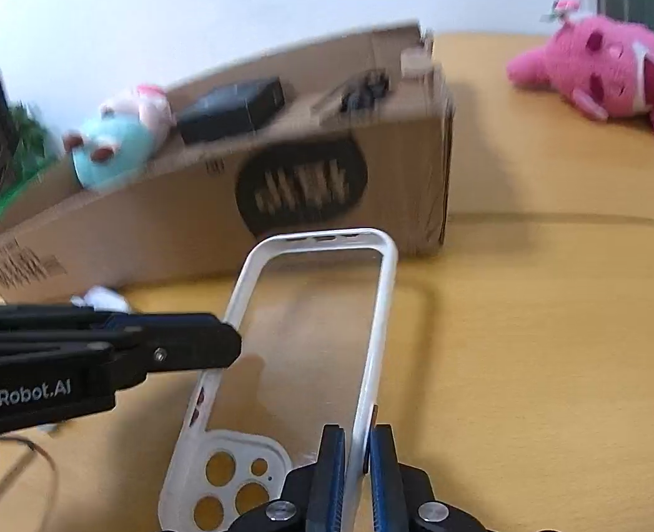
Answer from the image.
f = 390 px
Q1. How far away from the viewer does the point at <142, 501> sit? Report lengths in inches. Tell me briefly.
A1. I'd estimate 5.6 inches.

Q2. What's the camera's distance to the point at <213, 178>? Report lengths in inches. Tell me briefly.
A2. 7.1 inches or so.

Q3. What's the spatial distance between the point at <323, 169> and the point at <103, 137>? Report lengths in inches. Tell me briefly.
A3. Just about 12.9 inches.

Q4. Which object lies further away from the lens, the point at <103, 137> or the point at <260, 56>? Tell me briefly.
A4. I think the point at <260, 56>.

